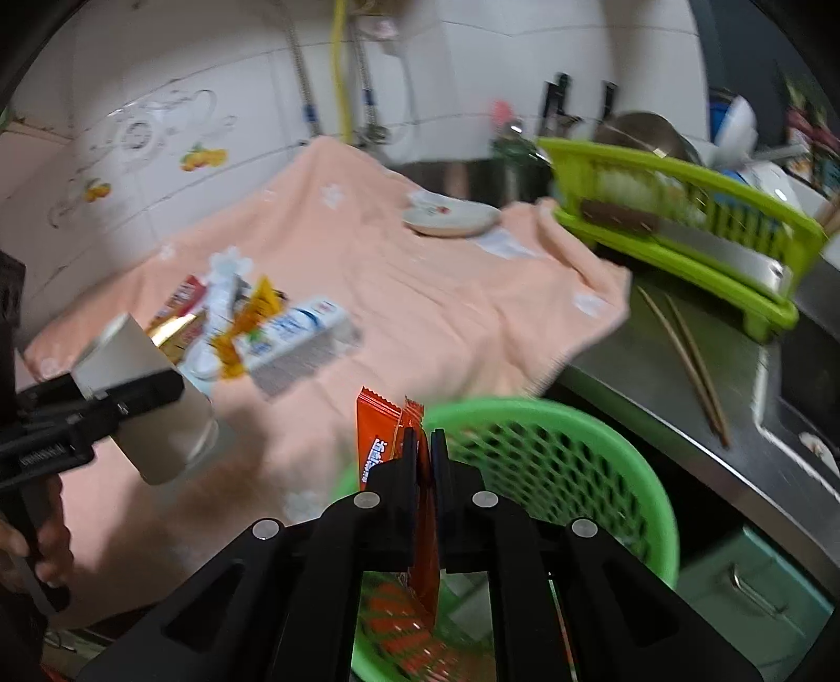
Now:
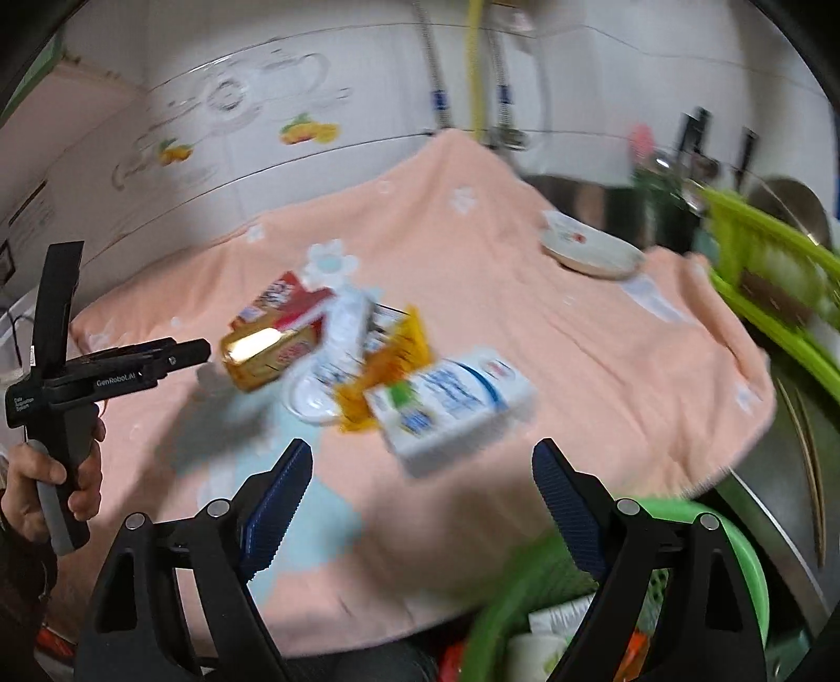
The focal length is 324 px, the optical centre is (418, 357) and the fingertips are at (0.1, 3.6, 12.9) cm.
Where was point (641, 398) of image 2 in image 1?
[461, 315]
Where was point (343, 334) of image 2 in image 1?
[218, 304]
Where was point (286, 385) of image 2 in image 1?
[189, 356]
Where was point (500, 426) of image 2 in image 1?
[328, 348]
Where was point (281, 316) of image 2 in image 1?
[183, 307]
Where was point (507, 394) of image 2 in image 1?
[326, 320]
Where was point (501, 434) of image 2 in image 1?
[331, 354]
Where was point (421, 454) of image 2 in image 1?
[262, 368]
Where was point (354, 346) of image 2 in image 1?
[226, 310]
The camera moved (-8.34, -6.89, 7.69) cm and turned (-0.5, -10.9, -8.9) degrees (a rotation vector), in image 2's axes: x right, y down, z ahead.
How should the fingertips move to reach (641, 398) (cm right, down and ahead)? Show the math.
In image 1: (461, 315)
Lens distortion: too large to triangulate
Estimated depth: about 22.7 cm
Right of the camera: about 19.0 cm
Down from the camera: about 3.5 cm
From the fingertips = (right, down, depth) - fingertips = (19.0, 3.5, 22.7) - (0.1, 3.6, 12.9) = (18.9, -0.1, 9.8) cm
Would the fingertips close on that exact spot? no
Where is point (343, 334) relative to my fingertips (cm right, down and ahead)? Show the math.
In image 1: (218, 304)
Lens distortion: too large to triangulate
Estimated depth: about 25.3 cm
Right of the camera = (x - centre x) * depth / focal length = (343 - 418) * 25.3 / 324 = -5.9 cm
Down from the camera = (y - centre y) * depth / focal length = (334 - 357) * 25.3 / 324 = -1.8 cm
From the fingertips = (right, down, depth) - fingertips = (-5.9, -1.8, 25.3) - (0.1, 3.6, 12.9) = (-6.0, -5.4, 12.4) cm
Would the fingertips close on that exact spot? no
